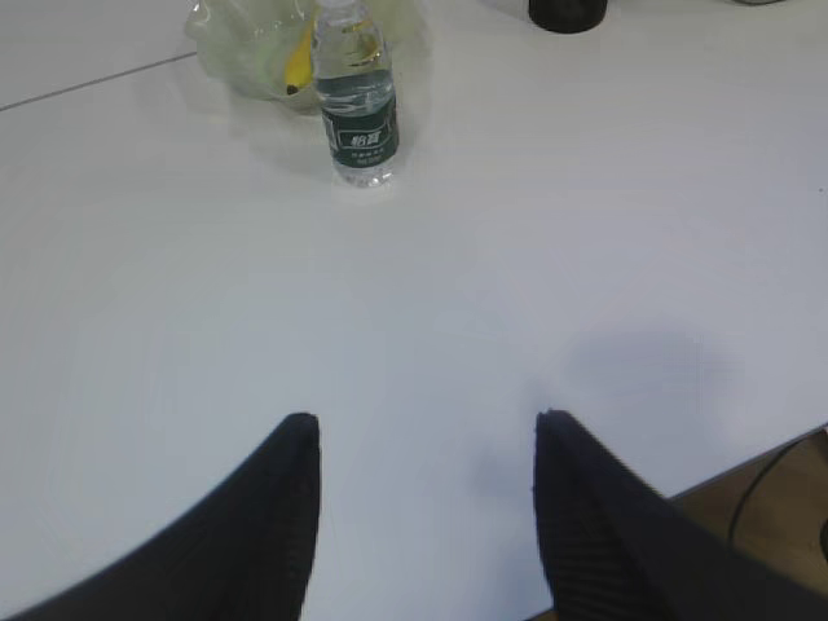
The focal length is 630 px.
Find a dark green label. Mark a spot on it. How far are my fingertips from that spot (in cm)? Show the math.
Where the fingertips would meet: at (426, 456), depth ≈ 12.0 cm
Dark green label: at (364, 141), depth ≈ 49.8 cm
Forward = object depth - fingertip depth = 49.8 - 12.0 = 37.8 cm
Right of the fingertips ≈ -4.2 cm
Down from the fingertips ≈ -14.8 cm
Distance = sqrt(forward^2 + right^2 + down^2) = sqrt(37.8^2 + (-4.2)^2 + (-14.8)^2) = 40.8 cm
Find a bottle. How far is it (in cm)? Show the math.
Pixel: (352, 61)
Edge pixels: (319, 97), (393, 86)
Size in the image = sqrt((393 - 319)^2 + (97 - 86)^2) = 75 px
True size ≈ 5.6 cm
Distance = focal length * true size / size in the image = 630 * 5.6 / 75 = 47.0 cm
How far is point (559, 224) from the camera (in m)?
0.51
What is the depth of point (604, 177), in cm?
53.6
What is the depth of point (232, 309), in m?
0.49
